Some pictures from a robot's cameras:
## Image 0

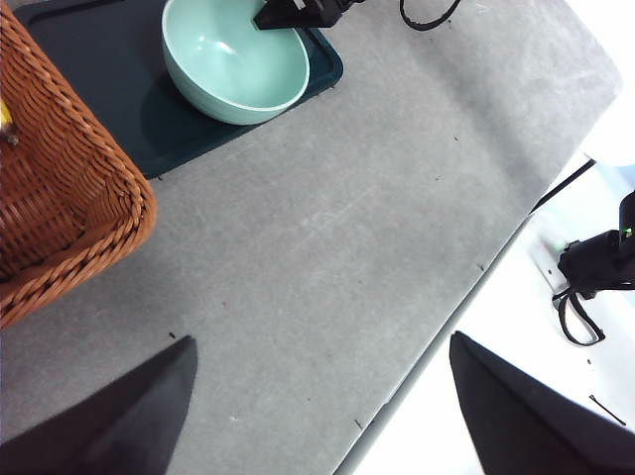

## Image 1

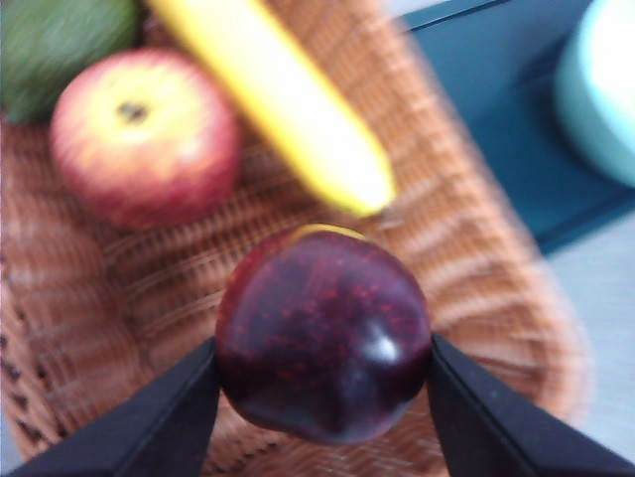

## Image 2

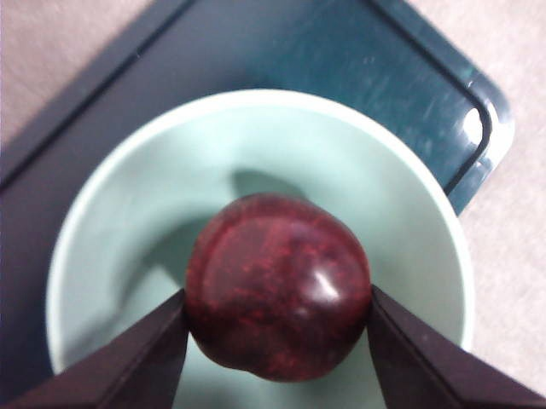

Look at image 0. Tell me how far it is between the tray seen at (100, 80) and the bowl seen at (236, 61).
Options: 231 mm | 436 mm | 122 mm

122 mm

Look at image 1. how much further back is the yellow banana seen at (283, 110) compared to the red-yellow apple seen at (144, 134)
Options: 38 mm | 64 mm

38 mm

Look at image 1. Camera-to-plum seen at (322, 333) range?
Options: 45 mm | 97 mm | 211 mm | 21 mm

97 mm

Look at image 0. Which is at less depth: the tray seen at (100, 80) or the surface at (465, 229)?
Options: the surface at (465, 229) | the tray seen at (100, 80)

the tray seen at (100, 80)

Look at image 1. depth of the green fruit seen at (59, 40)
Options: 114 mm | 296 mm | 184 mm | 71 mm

184 mm

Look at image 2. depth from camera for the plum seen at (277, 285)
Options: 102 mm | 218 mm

102 mm

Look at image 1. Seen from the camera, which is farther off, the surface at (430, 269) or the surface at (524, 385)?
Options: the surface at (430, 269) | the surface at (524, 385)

the surface at (430, 269)

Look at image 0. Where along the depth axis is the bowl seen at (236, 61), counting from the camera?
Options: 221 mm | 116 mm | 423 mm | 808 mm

423 mm

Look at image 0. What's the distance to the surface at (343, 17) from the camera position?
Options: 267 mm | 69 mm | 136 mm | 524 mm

524 mm

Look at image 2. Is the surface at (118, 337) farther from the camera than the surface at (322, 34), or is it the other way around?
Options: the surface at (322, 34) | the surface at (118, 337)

the surface at (322, 34)

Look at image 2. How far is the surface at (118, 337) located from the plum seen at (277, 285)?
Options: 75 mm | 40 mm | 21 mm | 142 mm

40 mm

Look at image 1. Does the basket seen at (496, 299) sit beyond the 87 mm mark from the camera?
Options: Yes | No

Yes

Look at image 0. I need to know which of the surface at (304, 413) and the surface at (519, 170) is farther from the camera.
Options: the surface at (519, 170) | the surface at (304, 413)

the surface at (519, 170)

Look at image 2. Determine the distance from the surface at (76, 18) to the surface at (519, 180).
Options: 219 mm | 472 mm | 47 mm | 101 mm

219 mm

